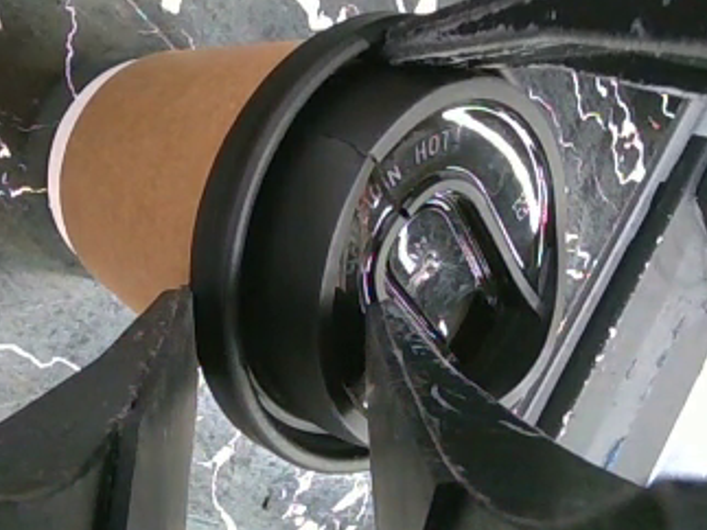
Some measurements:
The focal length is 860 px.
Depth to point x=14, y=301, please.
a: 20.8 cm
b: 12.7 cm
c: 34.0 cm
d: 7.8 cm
a
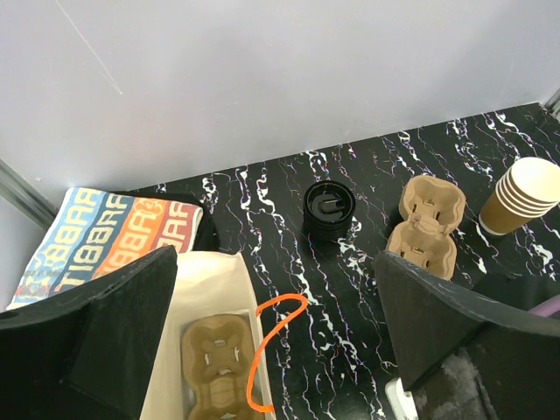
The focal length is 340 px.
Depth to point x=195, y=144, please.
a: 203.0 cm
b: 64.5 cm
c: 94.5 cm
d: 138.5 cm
b
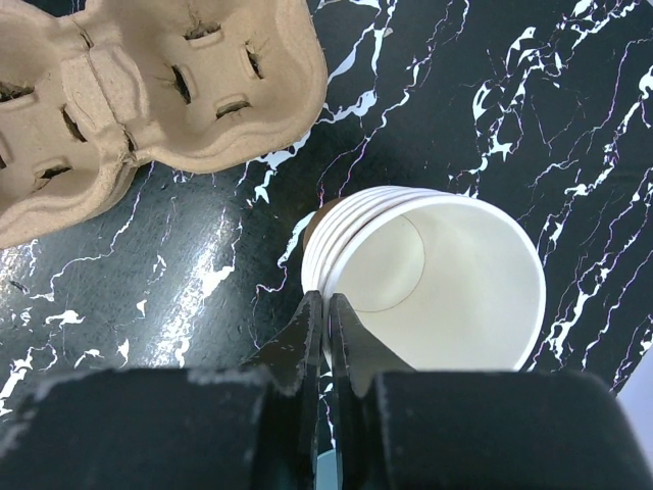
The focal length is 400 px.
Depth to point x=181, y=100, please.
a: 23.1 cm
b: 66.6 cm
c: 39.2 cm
a
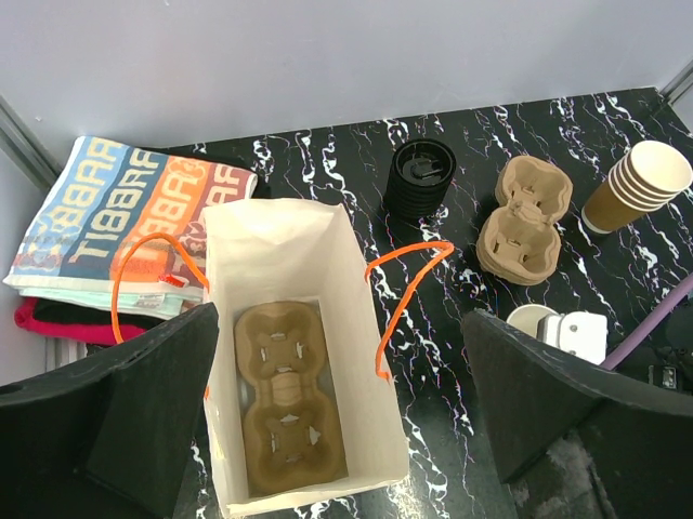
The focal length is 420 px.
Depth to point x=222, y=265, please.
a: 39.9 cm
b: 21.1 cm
a
